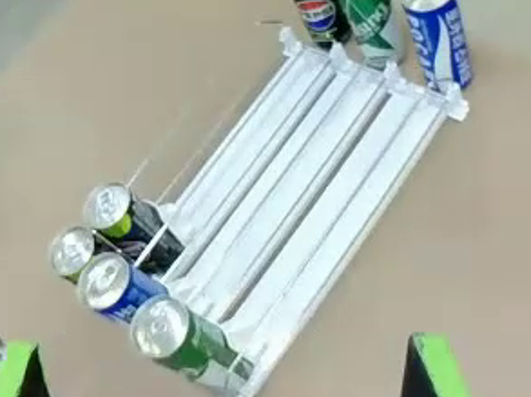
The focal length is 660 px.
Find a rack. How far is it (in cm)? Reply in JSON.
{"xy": [281, 205], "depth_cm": 67.4}
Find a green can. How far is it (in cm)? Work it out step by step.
Position in the image: (176, 338)
Edges: (176, 369), (207, 322)
Size in pixels = sqrt((207 - 176)^2 + (369 - 322)^2) = 56 px
Actual size: about 4.5 cm
Depth = focal length * actual size / size in pixels = 660 * 4.5 / 56 = 53.0 cm
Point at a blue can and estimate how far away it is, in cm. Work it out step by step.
Position in the image: (113, 287)
Edges: (104, 315), (134, 267)
Size in pixels = sqrt((134 - 104)^2 + (315 - 267)^2) = 57 px
Actual size: about 4.7 cm
Depth = focal length * actual size / size in pixels = 660 * 4.7 / 57 = 54.4 cm
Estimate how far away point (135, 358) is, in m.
0.656
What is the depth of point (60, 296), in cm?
74.0
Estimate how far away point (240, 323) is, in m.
0.618
